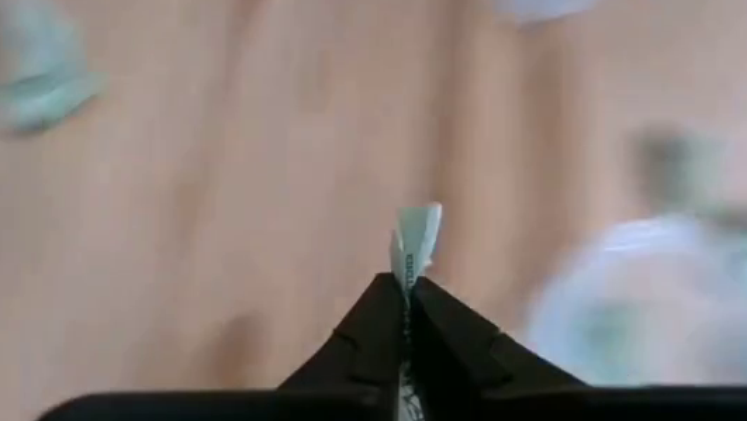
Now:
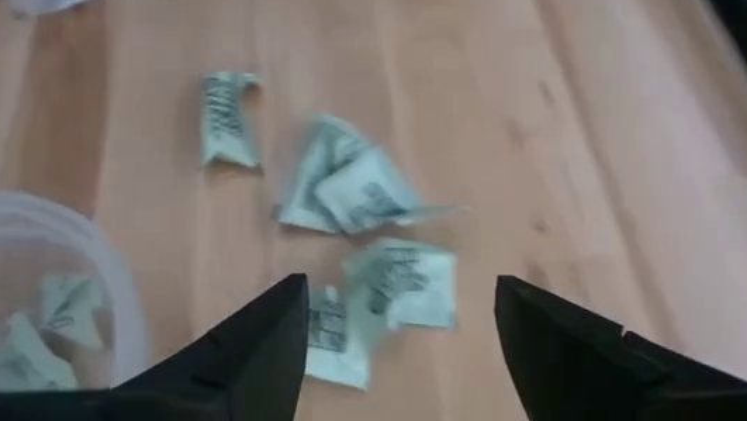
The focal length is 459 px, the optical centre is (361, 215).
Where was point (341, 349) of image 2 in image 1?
out of view
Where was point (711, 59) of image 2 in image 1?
out of view
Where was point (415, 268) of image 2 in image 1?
out of view
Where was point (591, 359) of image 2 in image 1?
on the gripper
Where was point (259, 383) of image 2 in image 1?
on the gripper
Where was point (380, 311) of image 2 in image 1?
out of view
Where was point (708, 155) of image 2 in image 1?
out of view
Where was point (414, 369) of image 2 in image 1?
out of view
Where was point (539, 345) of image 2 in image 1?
on the gripper
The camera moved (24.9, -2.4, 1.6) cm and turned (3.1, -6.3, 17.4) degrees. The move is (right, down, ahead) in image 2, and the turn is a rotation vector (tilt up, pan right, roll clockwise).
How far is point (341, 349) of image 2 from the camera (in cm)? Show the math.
Match in image 1: out of view, so can't triangulate
Depth ~ 17.3 cm
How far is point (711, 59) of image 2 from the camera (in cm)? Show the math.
Match in image 1: out of view, so can't triangulate
Depth ~ 24.5 cm
